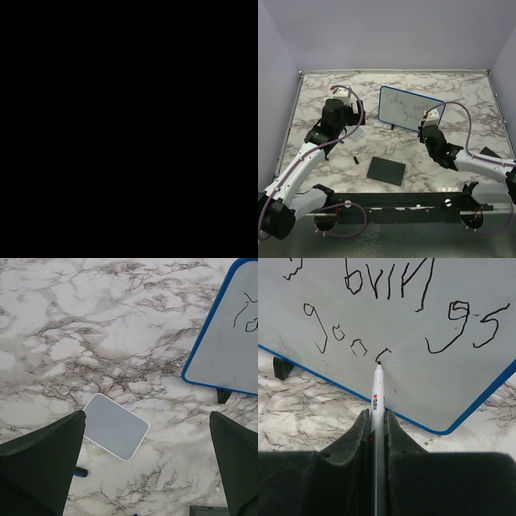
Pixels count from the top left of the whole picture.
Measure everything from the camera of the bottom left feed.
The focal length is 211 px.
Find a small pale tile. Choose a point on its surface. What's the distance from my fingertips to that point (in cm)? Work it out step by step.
Where the fingertips would meet: at (147, 416), depth ~ 14.9 cm
Small pale tile: at (115, 433), depth ~ 32.1 cm
Forward = object depth - fingertip depth = 32.1 - 14.9 = 17.2 cm
Right of the fingertips ~ -5.5 cm
Down from the fingertips ~ 4.8 cm
Straight-line distance = sqrt(forward**2 + right**2 + down**2) = sqrt(17.2**2 + (-5.5)**2 + 4.8**2) = 18.7 cm
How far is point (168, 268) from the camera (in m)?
0.450
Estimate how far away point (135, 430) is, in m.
0.326
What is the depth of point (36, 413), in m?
0.332
